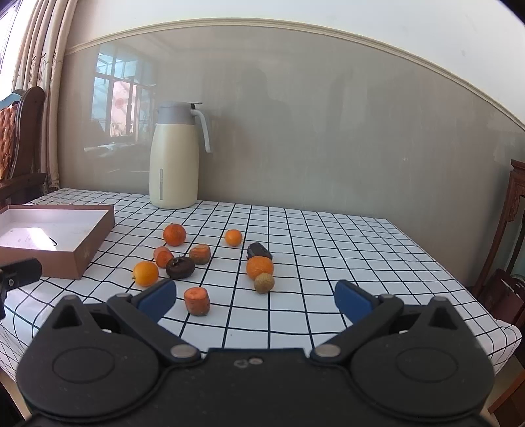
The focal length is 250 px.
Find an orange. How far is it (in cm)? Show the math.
Position in the image: (258, 264)
Opposite edges: (246, 270), (272, 262)
Apparent span = √((272 − 246)² + (270 − 262)²) = 27 px
True span ≈ 3.8 cm
Distance = focal length × true span ÷ apparent span = 250 × 3.8 ÷ 27 = 35.2 cm
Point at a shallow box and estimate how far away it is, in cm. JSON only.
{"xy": [64, 236], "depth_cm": 37.6}
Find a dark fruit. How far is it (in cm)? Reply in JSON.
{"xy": [179, 267], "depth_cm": 32.3}
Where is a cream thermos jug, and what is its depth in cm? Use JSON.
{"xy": [174, 157], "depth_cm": 54.9}
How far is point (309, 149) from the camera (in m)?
0.655
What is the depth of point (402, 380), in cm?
4.0
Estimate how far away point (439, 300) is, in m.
0.072
